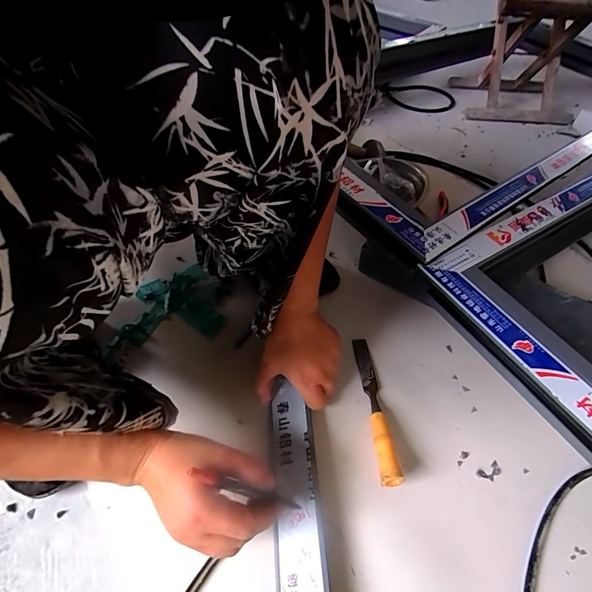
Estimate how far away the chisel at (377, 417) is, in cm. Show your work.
Endpoints: (363, 339), (394, 486)
Actual size ≈ 19.4 cm
Size in pixels = sqrt((394 - 363)^2 + (486 - 339)^2) = 150 px
Focal length ≈ 340 px
Distance = focal length * actual size / size in pixels = 340 * 19.4 / 150 = 44.0 cm
